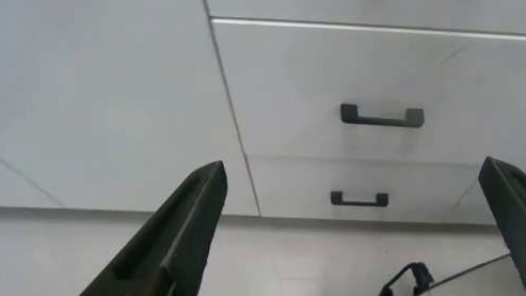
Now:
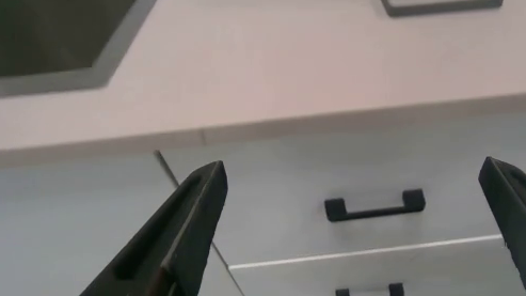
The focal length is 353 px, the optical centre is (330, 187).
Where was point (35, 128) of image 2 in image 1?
out of view
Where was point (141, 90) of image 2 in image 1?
out of view
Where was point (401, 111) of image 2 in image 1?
out of view
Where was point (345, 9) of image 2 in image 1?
out of view
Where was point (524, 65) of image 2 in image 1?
out of view
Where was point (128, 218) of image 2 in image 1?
out of view
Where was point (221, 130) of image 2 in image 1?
out of view
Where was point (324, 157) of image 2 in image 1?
out of view
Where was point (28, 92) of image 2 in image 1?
out of view
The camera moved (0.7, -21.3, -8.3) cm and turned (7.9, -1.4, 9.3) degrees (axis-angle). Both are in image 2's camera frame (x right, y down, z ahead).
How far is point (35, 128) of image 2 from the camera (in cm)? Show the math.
Same point in image 1: out of view, so can't triangulate
Estimated depth: about 26.3 cm
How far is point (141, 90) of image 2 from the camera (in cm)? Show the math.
Same point in image 1: out of view, so can't triangulate
Estimated depth: about 28.7 cm
